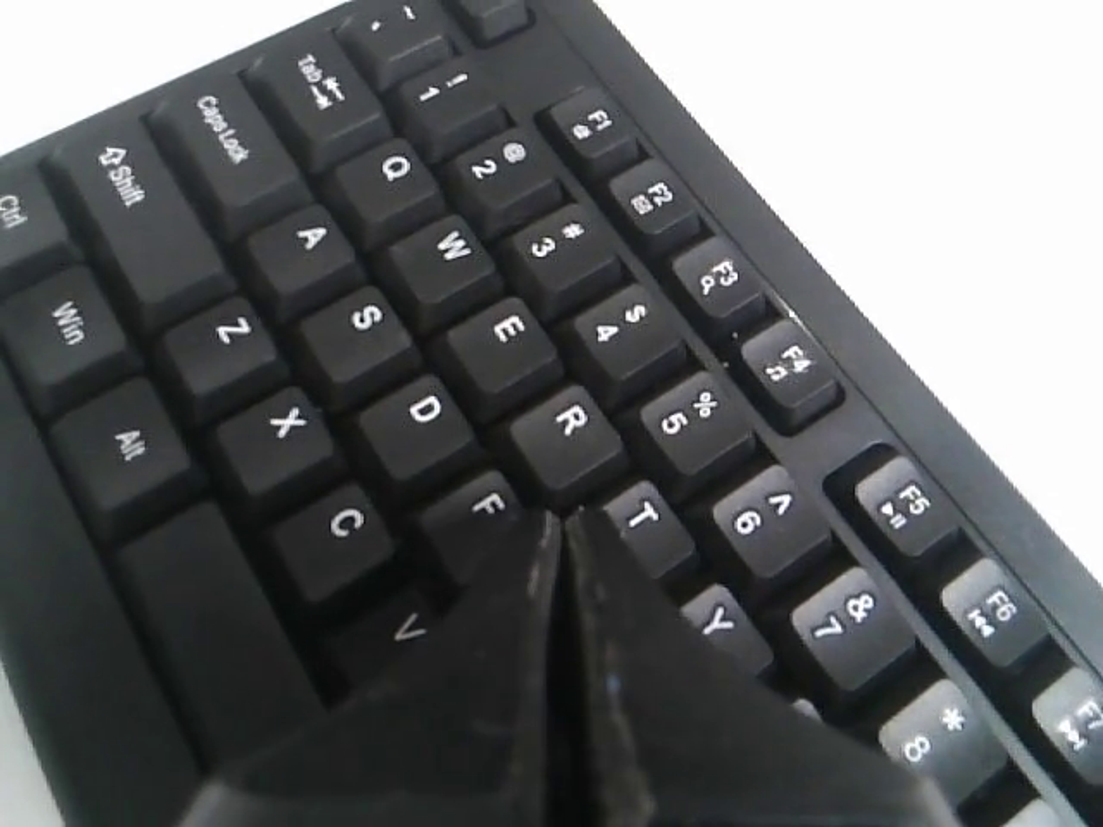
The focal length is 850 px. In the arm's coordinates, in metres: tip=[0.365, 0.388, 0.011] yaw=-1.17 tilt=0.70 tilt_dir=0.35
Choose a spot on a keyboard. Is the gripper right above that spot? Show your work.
Keyboard: pixel (385, 283)
Spot straight below the gripper: (559, 620)
Offset right in the image ~ -0.030 m
Offset up in the image ~ 0.055 m
Image right, in the arm's axes = (cos(yaw), sin(yaw)) = (cos(-1.17), sin(-1.17)) = (0.390, -0.921)
Image up, in the arm's axes = (-sin(yaw), cos(yaw)) = (0.921, 0.390)
Move = offset right * image right + offset up * image up = -0.030 * (0.390, -0.921) + 0.055 * (0.921, 0.390) = (0.039, 0.049) m
Goal = tip + move = (0.365, 0.388) + (0.039, 0.049) = (0.404, 0.437) m
Length of the move = sqrt(0.039**2 + 0.049**2) = 0.063 m
Lined up (within 0.02 m)? 0.063 >= 0.02, so no
